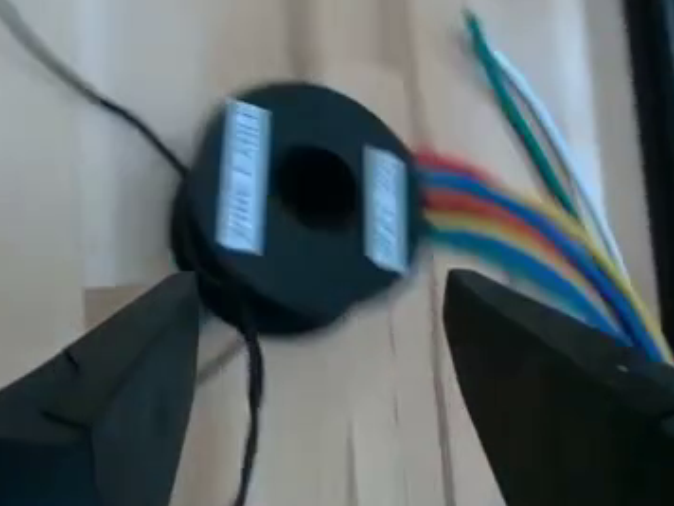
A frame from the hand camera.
The distance separating the black two-disc spool from the fingertips is 67 millimetres.
